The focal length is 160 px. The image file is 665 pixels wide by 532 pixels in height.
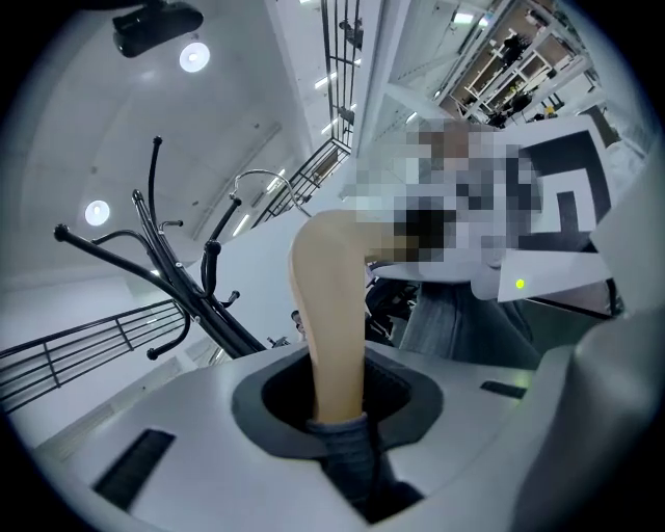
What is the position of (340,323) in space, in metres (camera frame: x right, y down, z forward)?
(0.004, 0.034, 0.091)

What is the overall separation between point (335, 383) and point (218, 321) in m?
0.228

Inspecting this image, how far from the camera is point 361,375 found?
0.257 feet

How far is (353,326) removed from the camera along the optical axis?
0.092m

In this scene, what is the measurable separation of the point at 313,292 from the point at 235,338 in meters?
0.209

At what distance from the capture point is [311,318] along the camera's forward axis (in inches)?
3.36

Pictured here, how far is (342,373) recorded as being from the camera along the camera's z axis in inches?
3.02

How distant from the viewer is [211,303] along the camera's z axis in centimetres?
22.0

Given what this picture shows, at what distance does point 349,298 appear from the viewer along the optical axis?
0.099 m

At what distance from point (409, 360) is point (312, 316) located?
0.058 m

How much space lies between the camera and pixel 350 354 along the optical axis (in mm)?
83

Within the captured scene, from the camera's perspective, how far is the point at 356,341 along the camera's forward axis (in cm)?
8.8

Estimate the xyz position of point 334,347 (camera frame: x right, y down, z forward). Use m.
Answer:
(0.001, 0.045, 0.083)

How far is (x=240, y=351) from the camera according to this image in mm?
205

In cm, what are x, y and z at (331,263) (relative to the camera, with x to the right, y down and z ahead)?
(-0.1, -0.3, 10.2)
